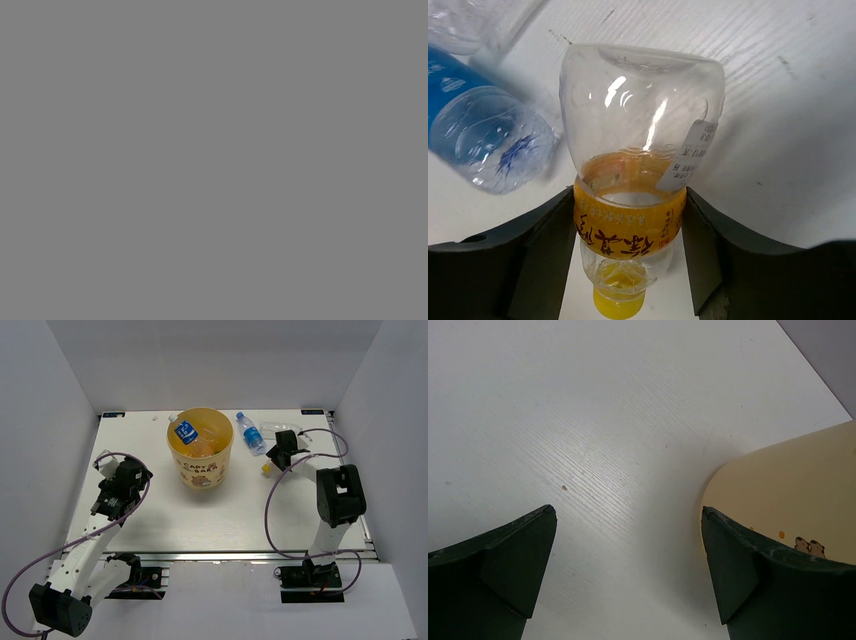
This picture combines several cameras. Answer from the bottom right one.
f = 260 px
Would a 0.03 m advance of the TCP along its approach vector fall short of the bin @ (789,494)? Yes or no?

Yes.

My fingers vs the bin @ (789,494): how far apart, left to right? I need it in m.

right 0.142

